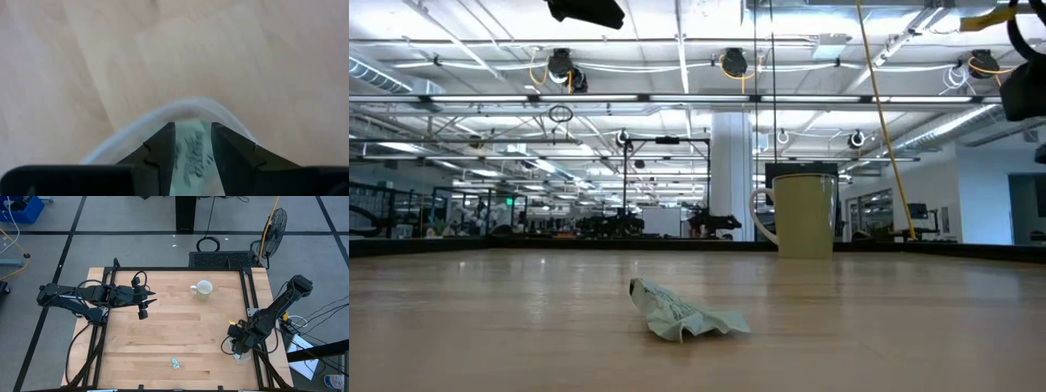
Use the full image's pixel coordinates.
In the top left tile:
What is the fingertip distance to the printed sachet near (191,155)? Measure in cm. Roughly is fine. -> Distance is 4 cm.
